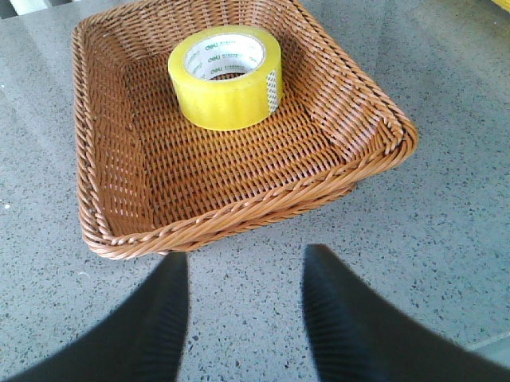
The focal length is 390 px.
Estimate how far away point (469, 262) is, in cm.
28.2
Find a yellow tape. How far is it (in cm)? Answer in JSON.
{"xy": [233, 103], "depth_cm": 35.9}
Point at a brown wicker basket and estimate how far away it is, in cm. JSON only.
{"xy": [167, 185], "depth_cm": 34.8}
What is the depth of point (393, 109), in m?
0.299
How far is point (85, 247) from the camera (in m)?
0.328
